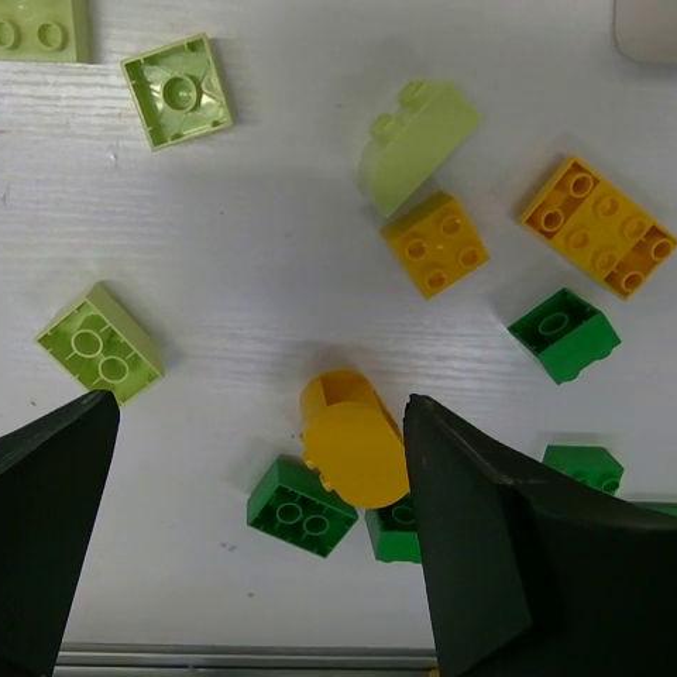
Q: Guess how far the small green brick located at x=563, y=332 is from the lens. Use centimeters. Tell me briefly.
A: The small green brick located at x=563, y=332 is at a depth of 23.7 centimeters.
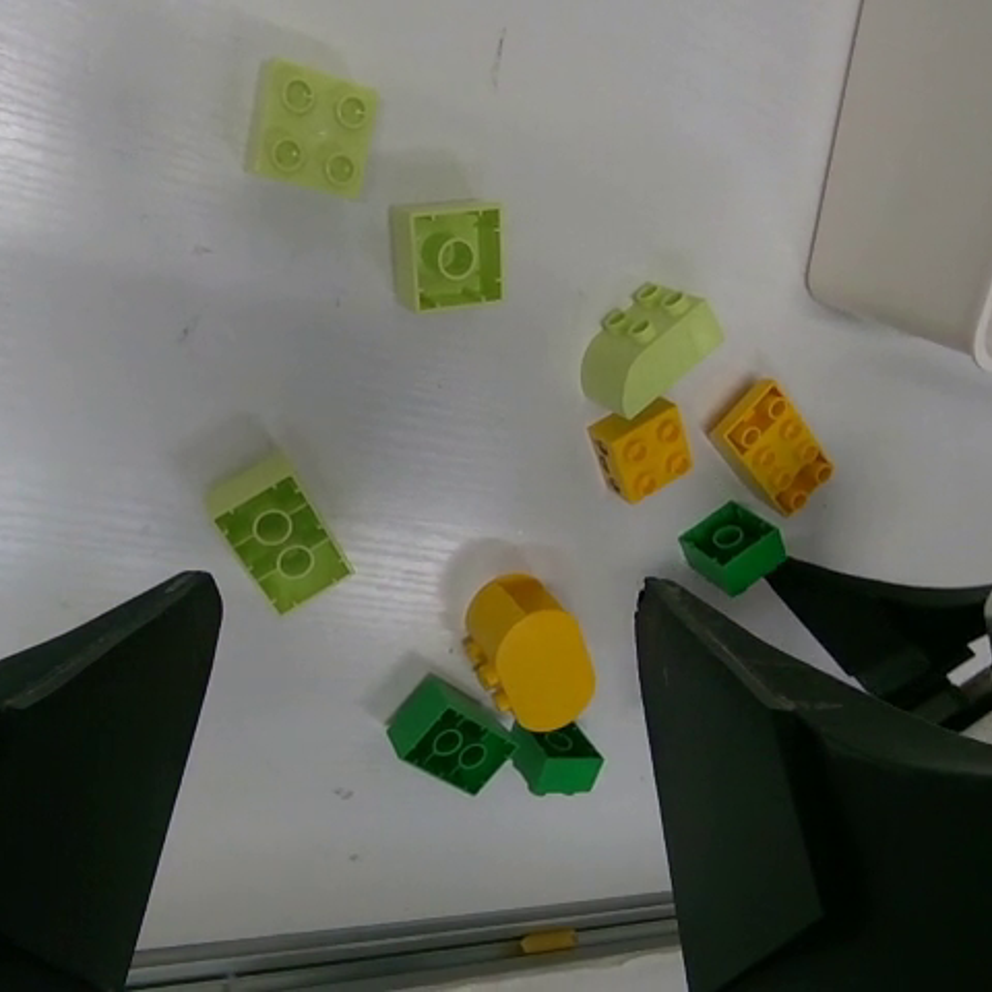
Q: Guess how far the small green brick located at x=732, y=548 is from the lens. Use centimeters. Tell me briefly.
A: The small green brick located at x=732, y=548 is at a depth of 35.4 centimeters.
